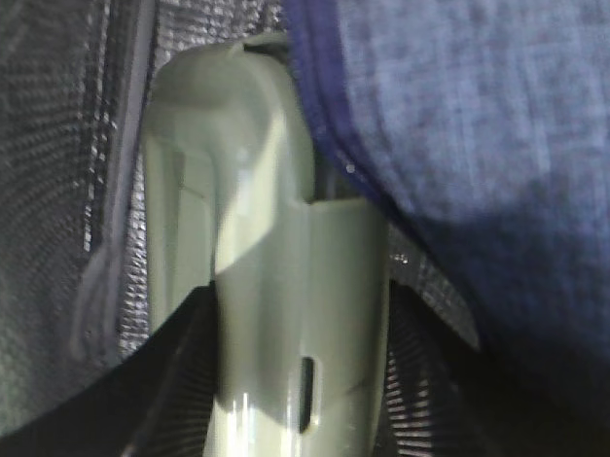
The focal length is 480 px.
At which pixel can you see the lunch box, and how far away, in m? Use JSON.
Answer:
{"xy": [255, 289], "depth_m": 0.093}

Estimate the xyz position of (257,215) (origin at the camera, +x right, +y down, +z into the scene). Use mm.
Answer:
(-9, -3, 90)

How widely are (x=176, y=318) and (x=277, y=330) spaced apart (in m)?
0.021

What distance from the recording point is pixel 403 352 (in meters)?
0.097

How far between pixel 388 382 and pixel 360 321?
0.023 m

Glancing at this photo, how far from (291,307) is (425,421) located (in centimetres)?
3.0

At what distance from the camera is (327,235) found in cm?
8.9

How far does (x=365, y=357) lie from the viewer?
98 millimetres

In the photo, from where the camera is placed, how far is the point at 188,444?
86mm

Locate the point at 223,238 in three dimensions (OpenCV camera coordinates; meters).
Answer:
(-0.017, 0.002, 0.096)

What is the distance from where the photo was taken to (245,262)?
9.4 centimetres

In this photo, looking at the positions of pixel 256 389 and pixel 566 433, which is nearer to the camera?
pixel 566 433

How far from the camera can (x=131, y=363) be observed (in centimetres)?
8.2

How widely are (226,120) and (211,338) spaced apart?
4.6cm

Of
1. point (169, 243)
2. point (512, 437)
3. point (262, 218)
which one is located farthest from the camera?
point (169, 243)

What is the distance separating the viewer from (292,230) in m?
0.088

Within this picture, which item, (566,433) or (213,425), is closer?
(566,433)

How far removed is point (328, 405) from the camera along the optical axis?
0.313 ft
